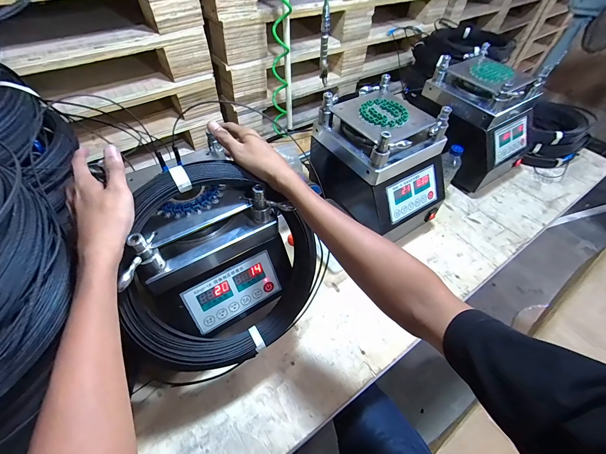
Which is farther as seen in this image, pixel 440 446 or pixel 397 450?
pixel 440 446

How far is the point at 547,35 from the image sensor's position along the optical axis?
1.99 metres

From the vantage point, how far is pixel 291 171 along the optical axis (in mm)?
397

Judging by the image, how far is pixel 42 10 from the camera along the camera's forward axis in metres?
0.71

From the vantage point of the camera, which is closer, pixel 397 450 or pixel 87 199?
pixel 87 199

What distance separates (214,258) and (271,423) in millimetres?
305

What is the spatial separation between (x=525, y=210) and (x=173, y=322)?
967mm

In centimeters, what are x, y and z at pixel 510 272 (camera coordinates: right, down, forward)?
(118.4, 26.1, 161.6)

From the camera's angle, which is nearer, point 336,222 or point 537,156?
point 336,222

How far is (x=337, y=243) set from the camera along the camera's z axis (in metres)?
0.37

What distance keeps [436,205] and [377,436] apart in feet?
1.74

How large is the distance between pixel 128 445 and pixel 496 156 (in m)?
0.95

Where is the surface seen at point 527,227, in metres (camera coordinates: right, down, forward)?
(0.628, 0.002, 0.792)

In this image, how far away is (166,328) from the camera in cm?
41.3

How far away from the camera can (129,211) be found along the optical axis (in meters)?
0.34

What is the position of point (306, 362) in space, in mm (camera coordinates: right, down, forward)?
(7, 263, 548)

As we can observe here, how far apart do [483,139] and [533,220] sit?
11.35 inches

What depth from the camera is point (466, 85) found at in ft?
2.51

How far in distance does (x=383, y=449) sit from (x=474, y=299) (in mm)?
1199

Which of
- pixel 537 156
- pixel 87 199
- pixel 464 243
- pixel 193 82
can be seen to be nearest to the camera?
pixel 87 199

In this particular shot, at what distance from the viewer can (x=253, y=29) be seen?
823mm

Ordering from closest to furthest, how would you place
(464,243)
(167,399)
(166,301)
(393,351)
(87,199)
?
(87,199), (166,301), (167,399), (393,351), (464,243)

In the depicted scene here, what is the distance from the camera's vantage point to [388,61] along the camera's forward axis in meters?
1.25
